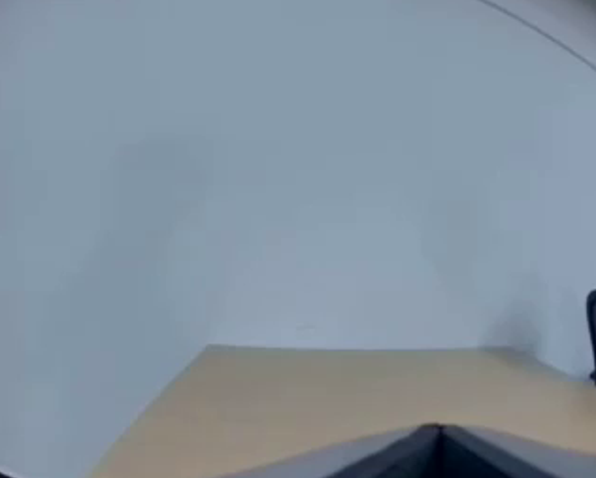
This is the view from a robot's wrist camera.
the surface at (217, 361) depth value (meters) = 0.658
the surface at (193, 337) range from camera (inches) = 29.1
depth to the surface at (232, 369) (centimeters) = 61.2
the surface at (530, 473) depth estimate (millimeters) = 41
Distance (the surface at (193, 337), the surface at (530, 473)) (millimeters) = 791
